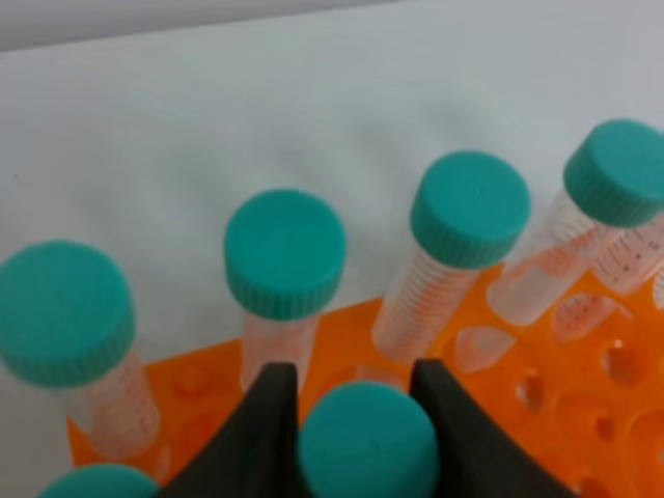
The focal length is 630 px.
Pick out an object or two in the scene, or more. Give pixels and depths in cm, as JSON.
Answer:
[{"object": "tube", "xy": [366, 441], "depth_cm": 9.3}]

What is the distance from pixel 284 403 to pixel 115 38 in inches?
9.61

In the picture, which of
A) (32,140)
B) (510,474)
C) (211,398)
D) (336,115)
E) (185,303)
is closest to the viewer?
(510,474)

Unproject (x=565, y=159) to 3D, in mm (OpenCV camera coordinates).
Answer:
(106, -43, 294)

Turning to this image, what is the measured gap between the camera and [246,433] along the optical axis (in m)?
0.09

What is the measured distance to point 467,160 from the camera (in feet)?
0.43

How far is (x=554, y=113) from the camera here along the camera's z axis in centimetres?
30.9

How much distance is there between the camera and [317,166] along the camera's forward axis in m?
0.27

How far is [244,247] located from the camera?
116 millimetres

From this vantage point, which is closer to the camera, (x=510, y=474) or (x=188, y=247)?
(x=510, y=474)

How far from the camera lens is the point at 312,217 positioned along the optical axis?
0.397 feet

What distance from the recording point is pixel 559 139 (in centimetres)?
30.0

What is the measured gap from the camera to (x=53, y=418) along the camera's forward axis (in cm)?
19.9

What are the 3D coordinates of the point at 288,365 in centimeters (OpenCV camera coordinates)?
(-0.9, 2.1, 11.7)

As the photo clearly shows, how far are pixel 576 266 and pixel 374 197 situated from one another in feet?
0.38

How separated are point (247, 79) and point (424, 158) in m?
0.09

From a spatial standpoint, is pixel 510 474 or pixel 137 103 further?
pixel 137 103

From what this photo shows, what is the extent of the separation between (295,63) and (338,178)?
0.232 ft
